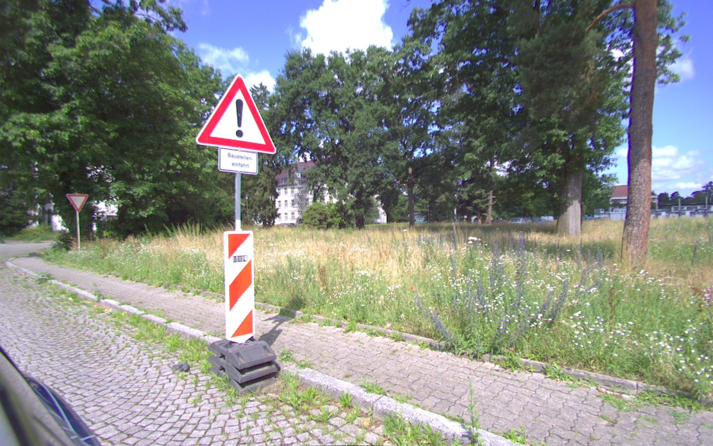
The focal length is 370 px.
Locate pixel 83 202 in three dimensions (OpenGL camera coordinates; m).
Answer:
(-11.45, 0.80, -15.86)

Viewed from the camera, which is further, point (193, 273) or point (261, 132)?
point (193, 273)

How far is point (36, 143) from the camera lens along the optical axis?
683 inches

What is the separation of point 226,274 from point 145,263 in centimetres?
395

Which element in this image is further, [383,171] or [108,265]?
[383,171]

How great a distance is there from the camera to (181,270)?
27.9ft

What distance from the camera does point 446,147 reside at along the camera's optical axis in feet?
144

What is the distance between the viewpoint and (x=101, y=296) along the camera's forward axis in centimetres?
732

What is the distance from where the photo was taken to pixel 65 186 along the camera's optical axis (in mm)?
17727

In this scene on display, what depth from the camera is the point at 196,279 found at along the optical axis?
8.03 metres

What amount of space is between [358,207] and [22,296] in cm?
3819

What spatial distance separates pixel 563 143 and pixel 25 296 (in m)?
26.1

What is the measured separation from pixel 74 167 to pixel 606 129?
2629 cm

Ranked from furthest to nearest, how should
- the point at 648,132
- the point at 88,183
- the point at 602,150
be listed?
the point at 602,150
the point at 88,183
the point at 648,132

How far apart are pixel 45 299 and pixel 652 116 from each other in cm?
1464

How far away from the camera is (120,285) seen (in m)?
8.88

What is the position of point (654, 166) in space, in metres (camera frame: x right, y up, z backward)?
(7.72, 1.36, -9.43)

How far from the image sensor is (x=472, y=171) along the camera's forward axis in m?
27.0

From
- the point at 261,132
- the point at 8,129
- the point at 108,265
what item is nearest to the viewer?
the point at 261,132

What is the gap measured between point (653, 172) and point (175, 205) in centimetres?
2609

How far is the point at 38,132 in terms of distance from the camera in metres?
15.1

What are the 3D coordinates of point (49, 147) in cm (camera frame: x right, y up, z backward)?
(-1331, 319, -1635)

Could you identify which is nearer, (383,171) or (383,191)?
(383,171)
